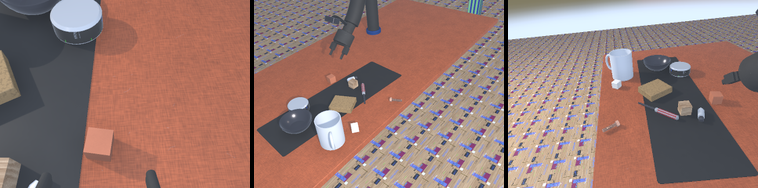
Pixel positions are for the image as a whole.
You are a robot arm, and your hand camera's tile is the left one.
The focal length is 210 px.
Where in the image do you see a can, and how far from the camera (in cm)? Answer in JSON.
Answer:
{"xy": [76, 20], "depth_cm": 32.5}

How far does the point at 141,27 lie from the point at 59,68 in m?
0.16

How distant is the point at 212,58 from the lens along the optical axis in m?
0.34

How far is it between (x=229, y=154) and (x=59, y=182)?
8.18 inches

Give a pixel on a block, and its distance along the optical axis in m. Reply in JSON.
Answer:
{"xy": [99, 144], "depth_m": 0.230}

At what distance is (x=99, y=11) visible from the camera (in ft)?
1.11

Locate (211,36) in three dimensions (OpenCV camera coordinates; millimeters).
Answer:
(146, -96, 362)

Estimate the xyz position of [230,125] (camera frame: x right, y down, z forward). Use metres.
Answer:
(0.138, 0.042, 0.278)

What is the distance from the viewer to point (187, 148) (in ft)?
0.85

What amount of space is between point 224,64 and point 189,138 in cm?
14.1

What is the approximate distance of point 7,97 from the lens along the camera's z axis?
11.03 inches

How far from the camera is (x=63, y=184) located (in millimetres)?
233

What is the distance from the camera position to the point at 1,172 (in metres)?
0.21

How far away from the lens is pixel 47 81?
1.006 ft

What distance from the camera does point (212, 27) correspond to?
0.38m
